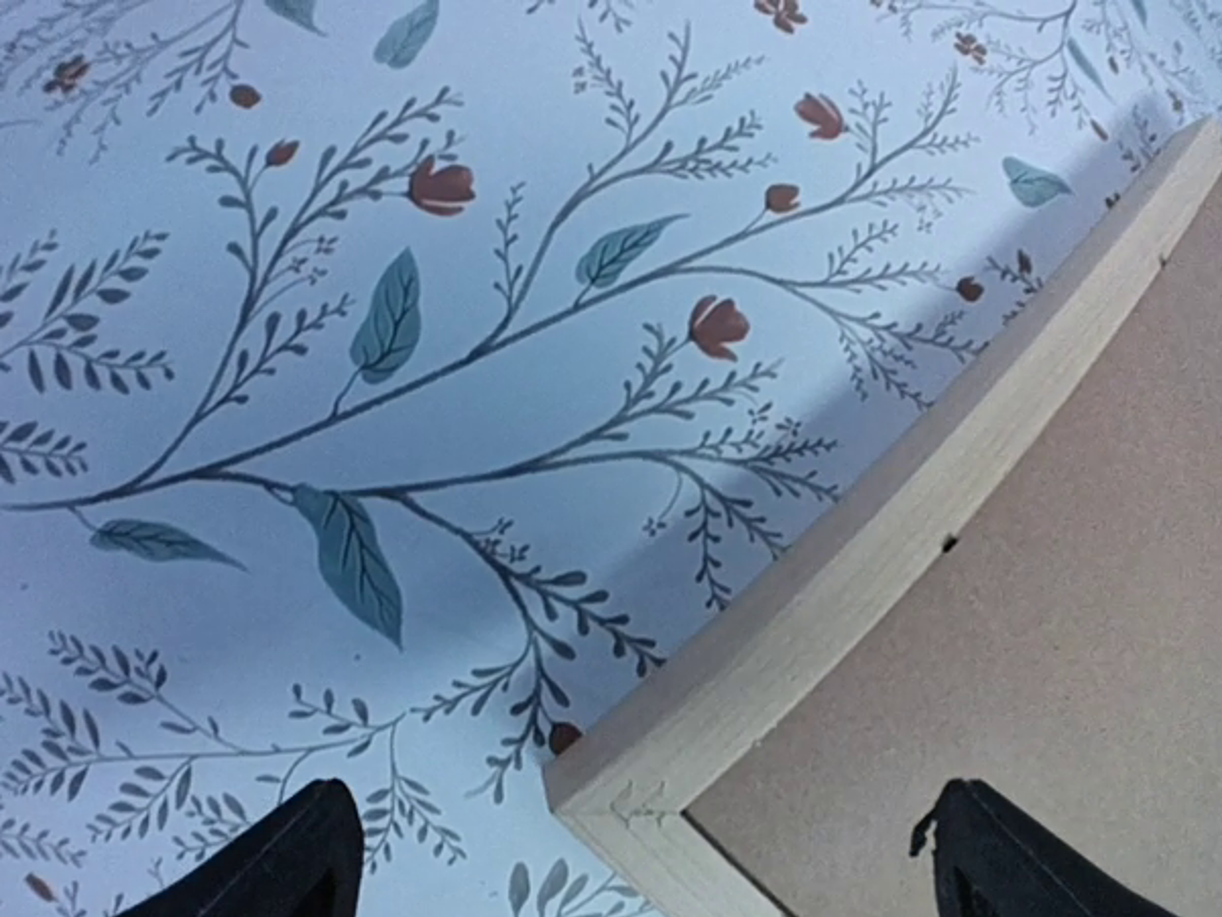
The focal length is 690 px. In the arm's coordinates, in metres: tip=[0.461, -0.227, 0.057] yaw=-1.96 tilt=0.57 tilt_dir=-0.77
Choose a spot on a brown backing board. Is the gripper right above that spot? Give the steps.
Brown backing board: at (1094, 659)
Spot straight below the gripper: (606, 759)
Gap right in the picture ≈ 0.143 m
Gap up in the picture ≈ 0.004 m
Picture right, in the arm's axes = (cos(yaw), sin(yaw)) = (cos(-1.96), sin(-1.96)) = (-0.379, -0.925)
Picture up, in the arm's axes = (-sin(yaw), cos(yaw)) = (0.925, -0.379)
Move = gap right × picture right + gap up × picture up = 0.143 × (-0.379, -0.925) + 0.004 × (0.925, -0.379) = (-0.050, -0.134) m
Goal = tip + move = (0.461, -0.227) + (-0.050, -0.134) = (0.411, -0.361) m
Length of the move = √((-0.050)² + (-0.134)²) = 0.143 m
Lined up (within 0.02 m)? 0.143 ≥ 0.02, so no
